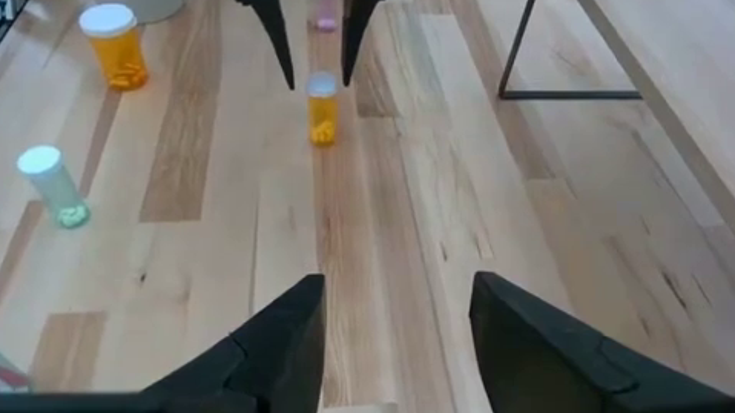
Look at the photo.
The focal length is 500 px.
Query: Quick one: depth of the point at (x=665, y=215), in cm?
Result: 40.9 cm from the camera.
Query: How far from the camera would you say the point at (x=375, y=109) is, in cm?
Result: The depth is 47.2 cm.
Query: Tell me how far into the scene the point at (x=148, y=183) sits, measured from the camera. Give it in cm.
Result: 39.4 cm or so.
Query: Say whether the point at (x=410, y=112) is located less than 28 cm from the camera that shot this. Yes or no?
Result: No
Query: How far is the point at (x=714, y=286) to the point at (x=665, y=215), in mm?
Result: About 67 mm apart.
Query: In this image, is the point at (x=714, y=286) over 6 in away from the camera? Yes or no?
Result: Yes
